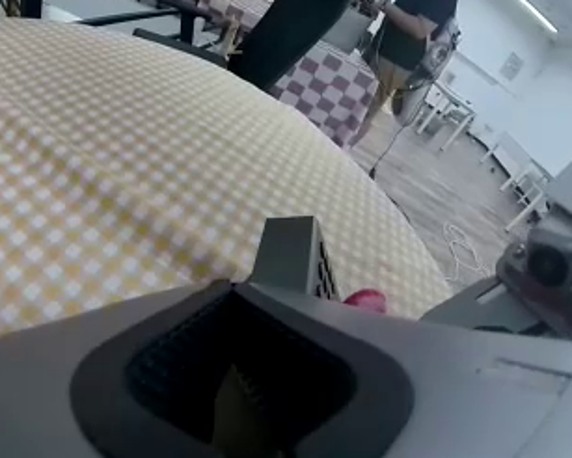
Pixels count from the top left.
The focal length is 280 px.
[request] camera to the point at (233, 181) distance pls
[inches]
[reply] About 13.5 in.
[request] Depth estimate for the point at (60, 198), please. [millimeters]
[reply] About 208 mm.
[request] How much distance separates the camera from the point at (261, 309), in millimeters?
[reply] Estimated at 100 mm.
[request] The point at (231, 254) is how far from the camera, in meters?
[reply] About 0.285 m from the camera.
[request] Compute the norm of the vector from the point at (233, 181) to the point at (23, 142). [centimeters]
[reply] ~25.3 cm
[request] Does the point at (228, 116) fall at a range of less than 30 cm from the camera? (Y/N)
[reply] N
